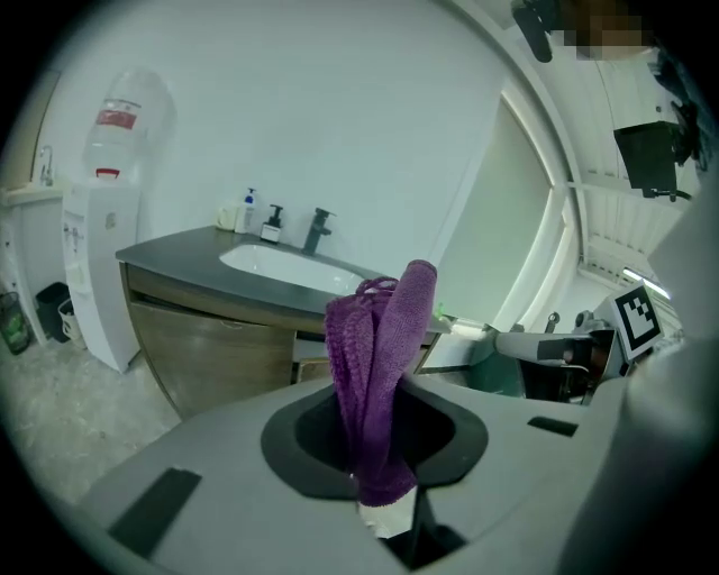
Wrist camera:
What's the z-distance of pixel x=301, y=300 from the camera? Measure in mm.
Approximately 327 mm.
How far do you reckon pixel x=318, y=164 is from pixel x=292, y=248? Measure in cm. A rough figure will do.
Approximately 36 cm.
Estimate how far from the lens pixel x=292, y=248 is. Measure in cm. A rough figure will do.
Approximately 65 cm.
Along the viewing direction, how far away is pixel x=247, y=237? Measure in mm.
Approximately 558 mm.
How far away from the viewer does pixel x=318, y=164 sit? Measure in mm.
Approximately 581 mm.
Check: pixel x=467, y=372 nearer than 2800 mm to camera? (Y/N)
Y.
